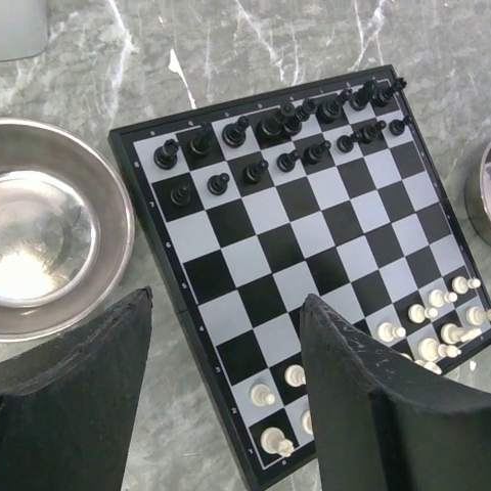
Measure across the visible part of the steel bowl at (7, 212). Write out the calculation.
True size ≈ 13.7 cm
Opposite edges: (6, 119), (6, 341)
Size in pixels = 341 - 119 = 222 px
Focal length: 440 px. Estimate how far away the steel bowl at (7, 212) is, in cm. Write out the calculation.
Depth = focal length * true size / size in pixels = 440 * 13.7 / 222 = 27.2 cm
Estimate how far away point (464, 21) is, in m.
0.499
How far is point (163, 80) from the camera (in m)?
0.358
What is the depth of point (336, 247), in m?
0.369
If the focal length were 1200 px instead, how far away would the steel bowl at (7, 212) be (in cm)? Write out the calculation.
Depth = focal length * true size / size in pixels = 1200 * 13.7 / 222 = 74.1 cm
